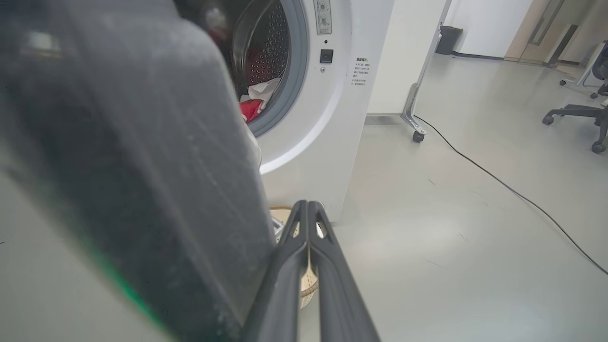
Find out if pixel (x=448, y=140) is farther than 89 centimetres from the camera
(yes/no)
Yes
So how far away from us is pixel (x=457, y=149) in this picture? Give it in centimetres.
108.1 centimetres
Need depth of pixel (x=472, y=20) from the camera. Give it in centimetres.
226.2 centimetres
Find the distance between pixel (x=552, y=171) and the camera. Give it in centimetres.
102.6 centimetres
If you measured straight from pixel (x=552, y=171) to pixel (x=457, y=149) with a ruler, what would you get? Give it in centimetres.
44.9 centimetres
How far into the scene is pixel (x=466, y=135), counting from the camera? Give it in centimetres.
119.2 centimetres
